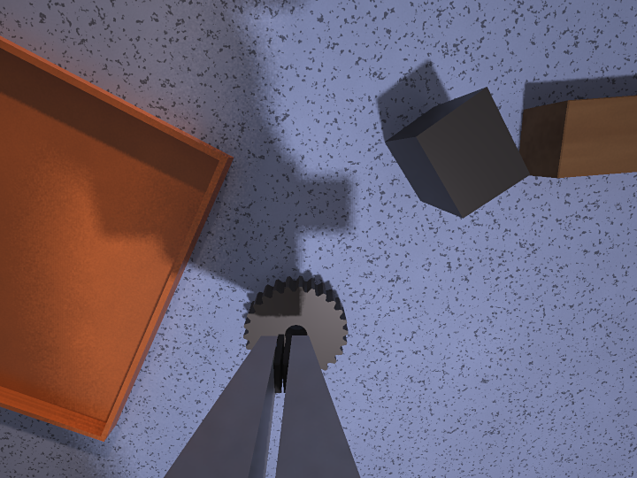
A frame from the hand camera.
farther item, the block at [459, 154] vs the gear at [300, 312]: gear
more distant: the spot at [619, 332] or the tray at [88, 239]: spot at [619, 332]
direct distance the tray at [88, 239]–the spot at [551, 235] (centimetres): 22.4
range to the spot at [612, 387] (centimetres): 17.8
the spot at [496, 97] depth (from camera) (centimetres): 13.3
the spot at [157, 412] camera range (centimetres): 17.1
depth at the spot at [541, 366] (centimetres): 17.3
